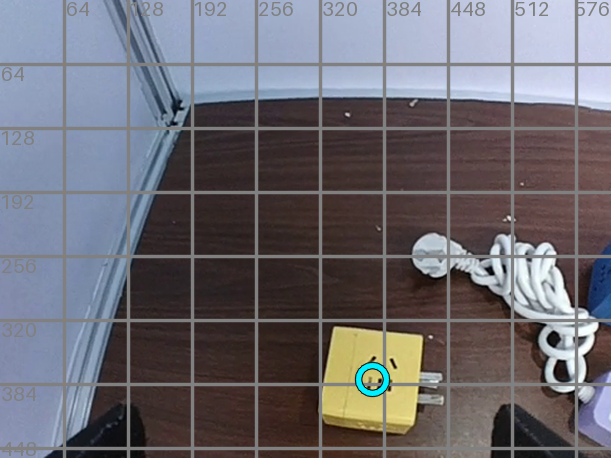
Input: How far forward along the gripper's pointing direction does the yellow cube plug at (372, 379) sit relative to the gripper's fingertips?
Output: Approximately 117 millimeters.
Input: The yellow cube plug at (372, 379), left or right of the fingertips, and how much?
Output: 33 millimeters right.
